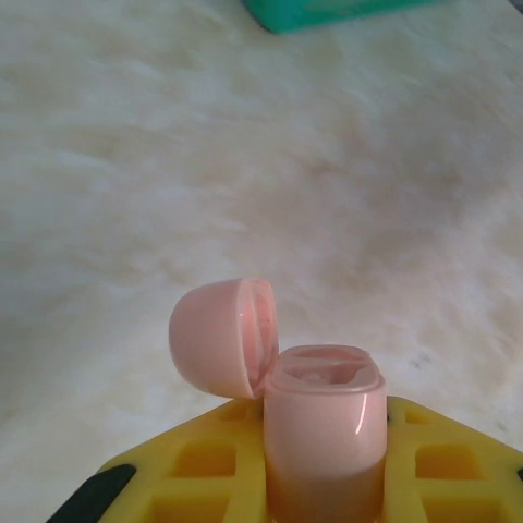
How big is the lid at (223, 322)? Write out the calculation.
True span ~ 2.3 cm
Opposite edges: (223, 281), (223, 397)
Span in pixels = 397 - 281 = 116 px
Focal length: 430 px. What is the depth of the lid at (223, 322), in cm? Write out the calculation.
Depth = focal length * true span / span in pixels = 430 * 2.3 / 116 = 8.5 cm
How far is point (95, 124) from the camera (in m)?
0.27
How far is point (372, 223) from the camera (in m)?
0.31
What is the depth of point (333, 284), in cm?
28.0
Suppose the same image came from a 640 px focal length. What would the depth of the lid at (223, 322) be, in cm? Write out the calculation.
Depth = focal length * true span / span in pixels = 640 * 2.3 / 116 = 12.7 cm
